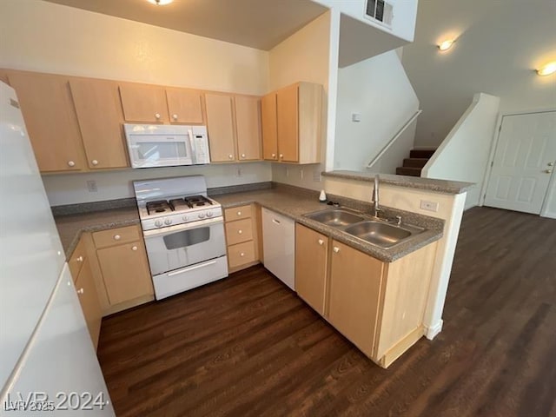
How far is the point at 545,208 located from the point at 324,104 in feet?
17.0

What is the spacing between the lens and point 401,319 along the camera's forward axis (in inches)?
62.6

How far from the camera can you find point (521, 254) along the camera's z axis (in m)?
3.00

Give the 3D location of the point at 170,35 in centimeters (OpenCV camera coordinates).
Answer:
(-114, -184, 240)

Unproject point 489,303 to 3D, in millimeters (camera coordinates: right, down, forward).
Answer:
(2019, 908, 2152)

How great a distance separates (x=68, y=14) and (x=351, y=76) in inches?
141

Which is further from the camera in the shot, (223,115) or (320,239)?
(223,115)

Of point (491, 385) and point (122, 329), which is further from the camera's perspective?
point (122, 329)

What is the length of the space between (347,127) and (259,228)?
256 centimetres

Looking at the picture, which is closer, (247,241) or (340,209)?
(340,209)

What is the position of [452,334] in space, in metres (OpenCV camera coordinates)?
(1.42, 1.03, 1.83)

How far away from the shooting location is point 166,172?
8.68ft

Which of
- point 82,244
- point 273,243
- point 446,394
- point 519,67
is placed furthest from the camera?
point 519,67

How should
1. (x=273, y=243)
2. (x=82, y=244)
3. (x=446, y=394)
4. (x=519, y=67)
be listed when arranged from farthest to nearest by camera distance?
(x=519, y=67) > (x=273, y=243) > (x=82, y=244) > (x=446, y=394)

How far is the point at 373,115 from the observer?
4.25 metres

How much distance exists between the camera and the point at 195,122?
2.38 metres

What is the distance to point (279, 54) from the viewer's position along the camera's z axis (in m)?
2.78

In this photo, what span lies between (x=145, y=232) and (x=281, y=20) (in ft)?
7.96

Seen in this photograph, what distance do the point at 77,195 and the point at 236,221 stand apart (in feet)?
5.23

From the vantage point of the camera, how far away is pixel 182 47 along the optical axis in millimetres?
2479

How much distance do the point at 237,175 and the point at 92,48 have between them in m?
1.86

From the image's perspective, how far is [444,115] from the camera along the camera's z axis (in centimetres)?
504

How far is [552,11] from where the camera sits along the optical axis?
320 centimetres
